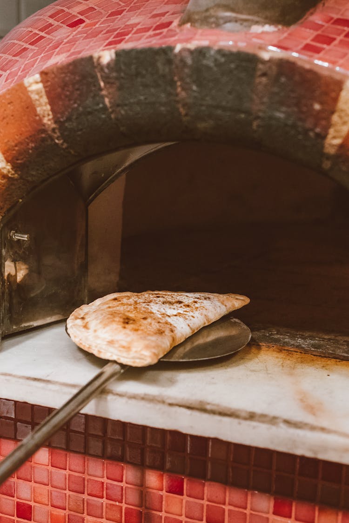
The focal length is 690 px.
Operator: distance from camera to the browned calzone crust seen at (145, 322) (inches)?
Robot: 35 in.
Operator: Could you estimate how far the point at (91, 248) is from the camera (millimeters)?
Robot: 1164 mm.
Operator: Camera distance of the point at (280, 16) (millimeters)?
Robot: 796 mm.
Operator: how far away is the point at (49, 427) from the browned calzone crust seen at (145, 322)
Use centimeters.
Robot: 23 cm.
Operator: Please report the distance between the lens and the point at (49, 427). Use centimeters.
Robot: 71 cm.
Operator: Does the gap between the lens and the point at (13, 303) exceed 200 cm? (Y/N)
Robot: N.
